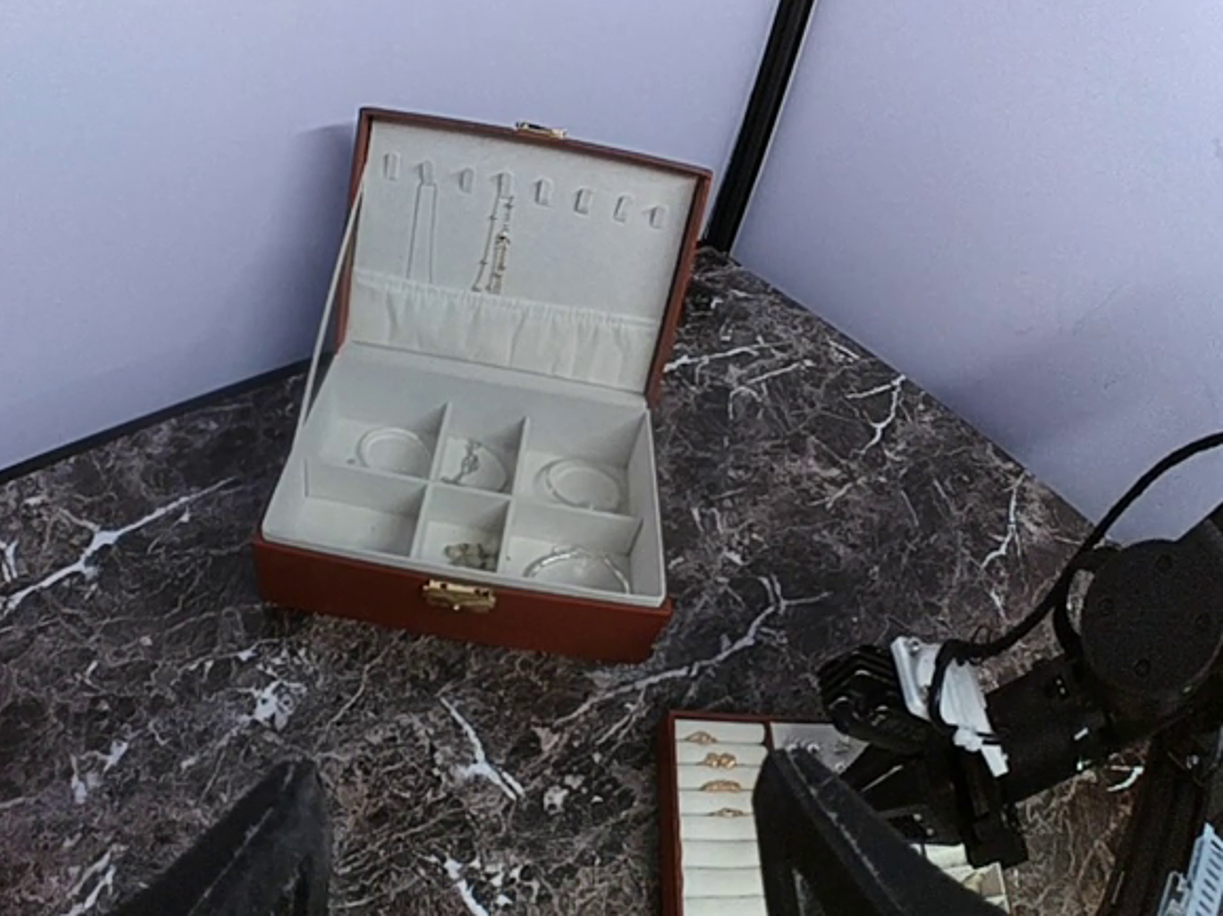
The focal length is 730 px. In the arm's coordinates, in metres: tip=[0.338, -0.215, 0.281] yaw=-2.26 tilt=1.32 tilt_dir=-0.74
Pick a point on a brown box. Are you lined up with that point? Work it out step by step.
Brown box: at (468, 491)
Spot straight below the gripper: below the picture
Offset right in the picture ~ -0.001 m
Offset up in the picture ~ 0.281 m
Picture right, in the arm's axes = (cos(yaw), sin(yaw)) = (cos(-2.26), sin(-2.26)) = (-0.636, -0.772)
Picture up, in the arm's axes = (-sin(yaw), cos(yaw)) = (0.772, -0.636)
Move = offset right * picture right + offset up * picture up = -0.001 * (-0.636, -0.772) + 0.281 * (0.772, -0.636) = (0.218, -0.178) m
Target = tip + move = (0.338, -0.215) + (0.218, -0.178) = (0.556, -0.393) m
Length of the move = sqrt(0.218**2 + (-0.178)**2) = 0.281 m
Lined up (within 0.02 m)? 0.281 >= 0.02, so no
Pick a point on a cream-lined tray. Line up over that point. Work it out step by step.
Cream-lined tray: at (712, 756)
Spot straight below the gripper: below the picture
Offset right in the picture ~ 0.139 m
Offset up in the picture ~ 0.120 m
Picture right, in the arm's axes = (cos(yaw), sin(yaw)) = (cos(-2.26), sin(-2.26)) = (-0.636, -0.772)
Picture up, in the arm's axes = (-sin(yaw), cos(yaw)) = (0.772, -0.636)
Move = offset right * picture right + offset up * picture up = 0.139 * (-0.636, -0.772) + 0.120 * (0.772, -0.636) = (0.004, -0.184) m
Target = tip + move = (0.338, -0.215) + (0.004, -0.184) = (0.342, -0.399) m
Length of the move = sqrt(0.004**2 + (-0.184)**2) = 0.184 m
Lined up already (within 0.02 m)? 0.184 >= 0.02, so no
